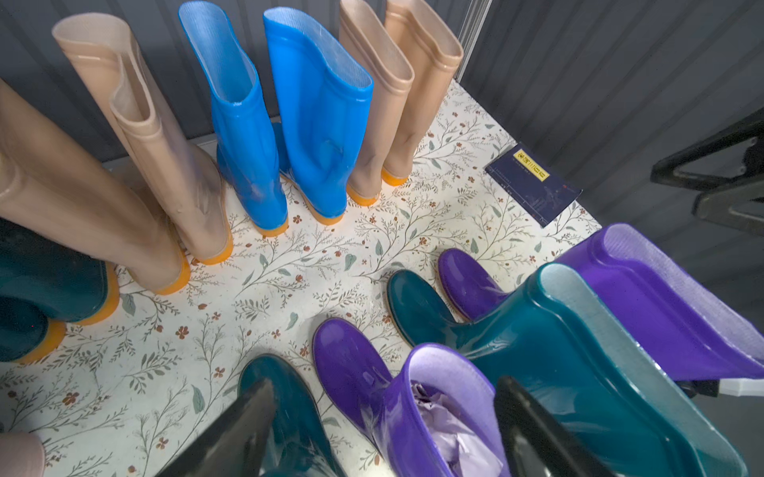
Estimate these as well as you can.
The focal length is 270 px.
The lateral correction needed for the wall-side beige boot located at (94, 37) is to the left.
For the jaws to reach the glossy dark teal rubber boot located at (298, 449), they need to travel 8.5 cm to the left, 21.9 cm down and 9.1 cm forward.
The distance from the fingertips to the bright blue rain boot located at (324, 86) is 29.8 cm.
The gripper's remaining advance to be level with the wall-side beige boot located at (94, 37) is 23.9 cm.
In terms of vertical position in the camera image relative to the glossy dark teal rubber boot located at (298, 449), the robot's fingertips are further up.
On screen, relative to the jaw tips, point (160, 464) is lower.
